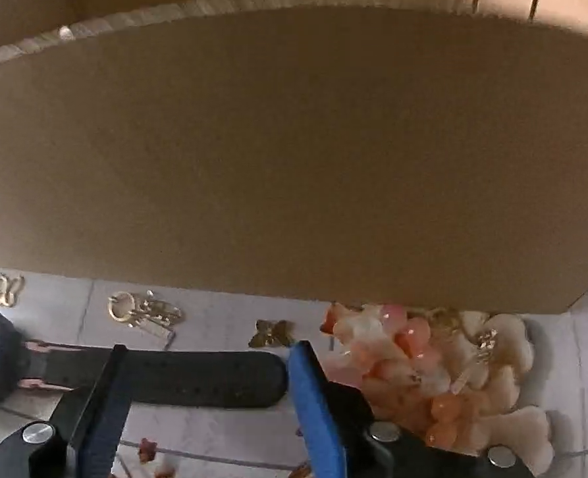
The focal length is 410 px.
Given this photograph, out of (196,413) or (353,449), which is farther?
(196,413)

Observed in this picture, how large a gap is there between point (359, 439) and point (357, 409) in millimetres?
11

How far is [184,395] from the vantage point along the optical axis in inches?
6.02

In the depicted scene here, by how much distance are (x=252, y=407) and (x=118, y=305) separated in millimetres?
82

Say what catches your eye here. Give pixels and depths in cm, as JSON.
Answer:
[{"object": "gold butterfly charm", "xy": [7, 290], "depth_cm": 18.6}, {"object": "strap", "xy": [203, 378], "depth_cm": 15.6}]

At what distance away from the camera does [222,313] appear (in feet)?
0.57

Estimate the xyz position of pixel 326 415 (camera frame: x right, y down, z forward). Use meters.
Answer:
(0.008, 0.038, 0.082)

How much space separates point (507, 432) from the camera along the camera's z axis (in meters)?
0.13

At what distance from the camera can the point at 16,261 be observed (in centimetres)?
18.4

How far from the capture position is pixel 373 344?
15.7cm

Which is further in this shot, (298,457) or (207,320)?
(207,320)

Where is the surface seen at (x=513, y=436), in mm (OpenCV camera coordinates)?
(90, 74, 129)

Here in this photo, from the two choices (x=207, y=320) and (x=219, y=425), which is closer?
(x=219, y=425)

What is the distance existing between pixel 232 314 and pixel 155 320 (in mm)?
36

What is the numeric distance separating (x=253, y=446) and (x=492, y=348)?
10.6 cm

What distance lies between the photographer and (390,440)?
7.2cm

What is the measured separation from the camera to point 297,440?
0.14m

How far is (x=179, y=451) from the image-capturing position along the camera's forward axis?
0.14 meters
